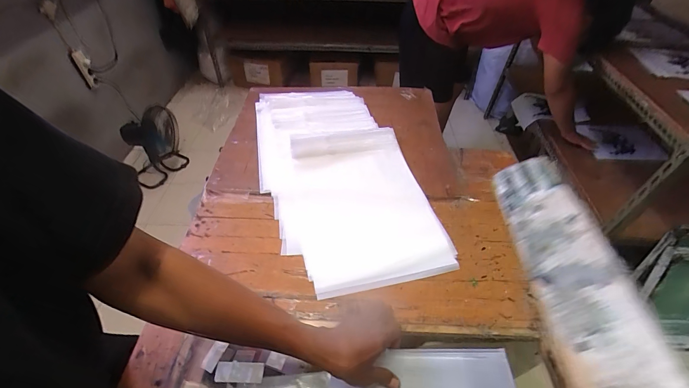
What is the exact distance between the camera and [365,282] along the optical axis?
563 millimetres

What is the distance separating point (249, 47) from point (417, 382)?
79.51 inches

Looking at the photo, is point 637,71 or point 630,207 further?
point 637,71

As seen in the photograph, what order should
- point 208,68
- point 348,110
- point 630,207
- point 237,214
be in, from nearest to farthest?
1. point 237,214
2. point 348,110
3. point 630,207
4. point 208,68

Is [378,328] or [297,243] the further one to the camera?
[297,243]

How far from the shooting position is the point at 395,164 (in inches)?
29.82

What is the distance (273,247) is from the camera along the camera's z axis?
60.5 centimetres

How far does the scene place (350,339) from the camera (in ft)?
1.394

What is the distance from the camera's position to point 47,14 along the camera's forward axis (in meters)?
1.236

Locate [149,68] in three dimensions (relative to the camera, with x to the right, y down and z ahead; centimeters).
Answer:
(-104.6, -67.2, 167.7)

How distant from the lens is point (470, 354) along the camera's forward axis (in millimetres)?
483

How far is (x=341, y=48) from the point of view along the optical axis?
77.68 inches

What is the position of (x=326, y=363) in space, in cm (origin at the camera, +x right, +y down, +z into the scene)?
(-2.2, 21.1, 38.9)

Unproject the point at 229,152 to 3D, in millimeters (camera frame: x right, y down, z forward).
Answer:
(-284, -101, 770)

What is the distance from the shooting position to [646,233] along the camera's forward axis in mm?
1165

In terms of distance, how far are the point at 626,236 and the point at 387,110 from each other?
3.494ft

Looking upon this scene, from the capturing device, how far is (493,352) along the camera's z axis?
485mm

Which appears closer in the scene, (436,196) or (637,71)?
(436,196)

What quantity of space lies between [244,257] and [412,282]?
317mm

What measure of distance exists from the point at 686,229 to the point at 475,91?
61.74 inches

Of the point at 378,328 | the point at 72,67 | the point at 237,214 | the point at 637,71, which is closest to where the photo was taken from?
the point at 378,328

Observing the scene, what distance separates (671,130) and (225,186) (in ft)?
4.076

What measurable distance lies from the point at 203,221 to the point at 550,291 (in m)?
0.619
